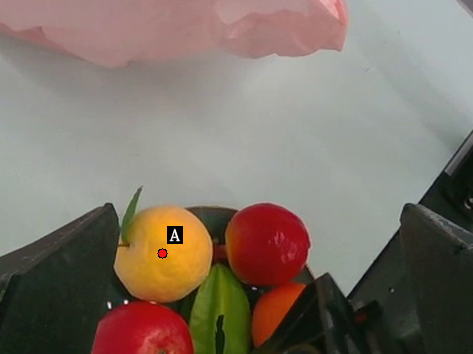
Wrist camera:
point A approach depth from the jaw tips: 101 millimeters
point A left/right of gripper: left
